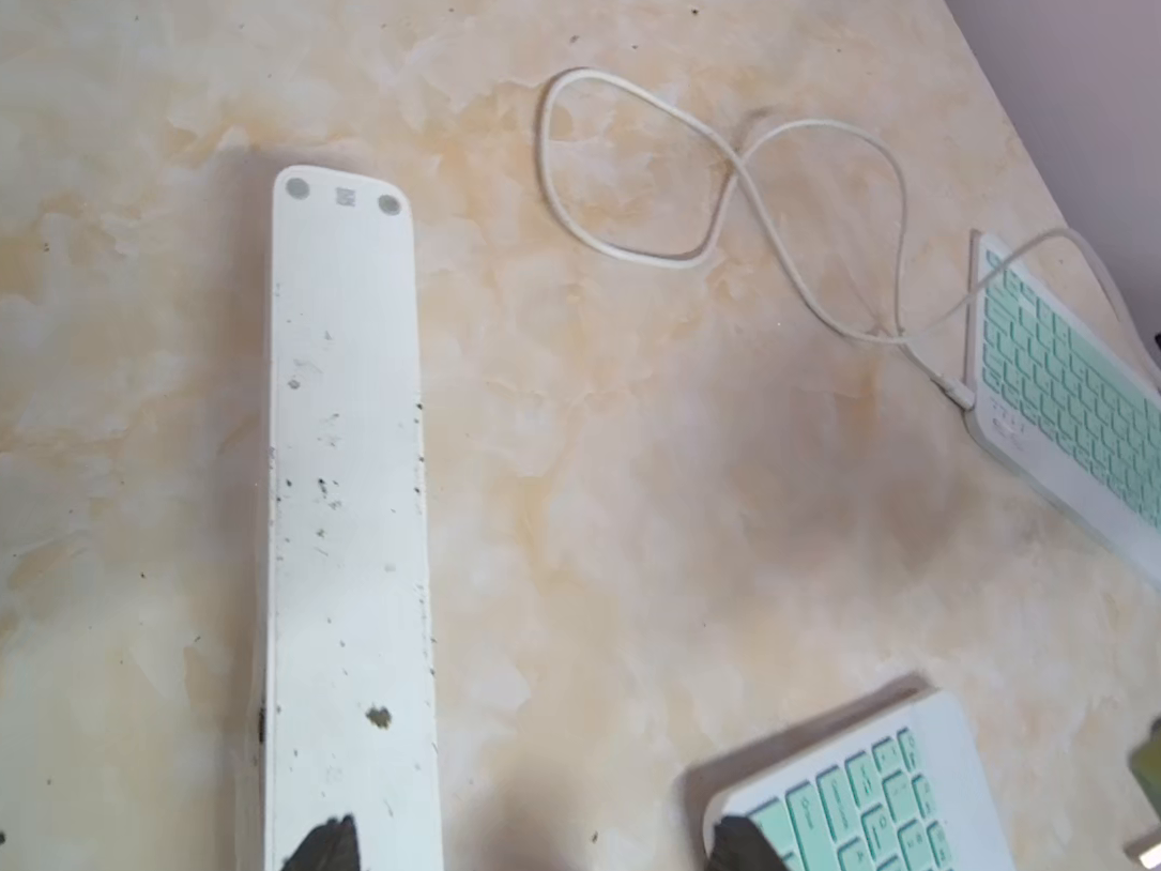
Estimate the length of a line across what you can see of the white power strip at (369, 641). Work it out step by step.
True size ≈ 4.1 cm
Edges: (263, 647), (430, 639)
Apparent size = √((430 - 263)² + (647 - 639)²) = 167 px
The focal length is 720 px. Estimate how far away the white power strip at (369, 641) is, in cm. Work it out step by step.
Distance from the camera = focal length · true size / apparent size = 720 · 4.1 / 167 = 17.7 cm
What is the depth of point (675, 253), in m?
0.321
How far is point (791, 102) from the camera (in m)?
0.402
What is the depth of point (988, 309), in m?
0.433
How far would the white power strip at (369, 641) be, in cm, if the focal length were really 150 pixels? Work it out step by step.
Distance from the camera = focal length · true size / apparent size = 150 · 4.1 / 167 = 3.7 cm
